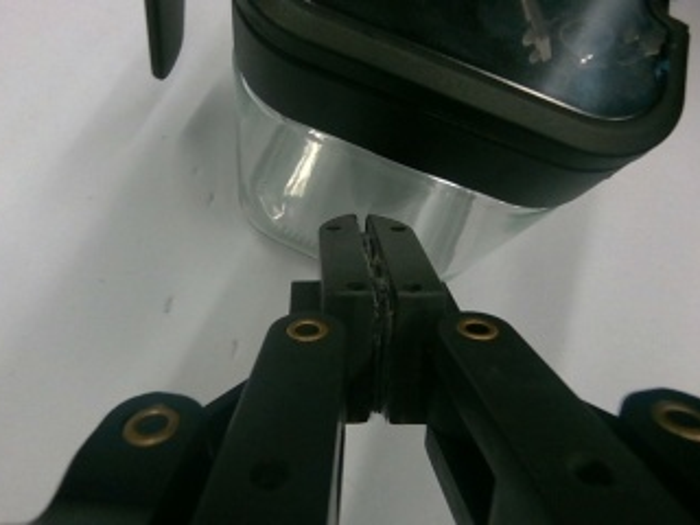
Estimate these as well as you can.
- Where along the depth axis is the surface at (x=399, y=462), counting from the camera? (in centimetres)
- Estimated at 13.3 centimetres.
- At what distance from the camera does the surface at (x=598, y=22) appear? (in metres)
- The camera is 0.081 metres from the surface at (x=598, y=22).
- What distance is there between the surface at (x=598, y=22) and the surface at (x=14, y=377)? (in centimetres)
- Around 15.3 centimetres, point to point.
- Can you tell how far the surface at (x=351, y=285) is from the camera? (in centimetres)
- Maybe 8.6 centimetres.
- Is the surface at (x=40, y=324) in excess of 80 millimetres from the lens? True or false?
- true
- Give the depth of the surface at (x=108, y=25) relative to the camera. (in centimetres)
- Roughly 15.7 centimetres.
